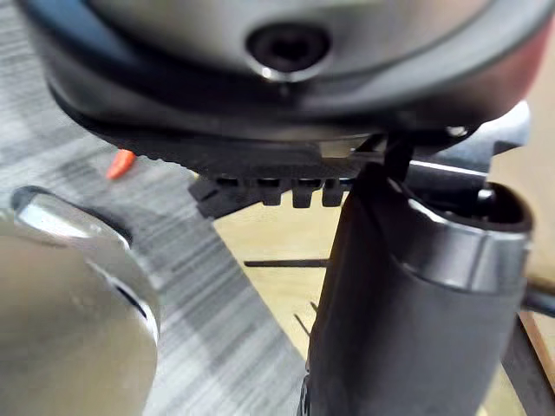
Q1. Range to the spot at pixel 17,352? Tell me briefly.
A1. Approximately 11.3 centimetres.

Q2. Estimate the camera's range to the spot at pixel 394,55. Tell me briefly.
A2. 3.9 centimetres or so.

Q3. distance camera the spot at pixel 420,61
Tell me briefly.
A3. 3.9 centimetres from the camera.

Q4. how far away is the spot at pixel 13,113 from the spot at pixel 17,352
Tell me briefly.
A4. About 62.6 centimetres, straight-line.

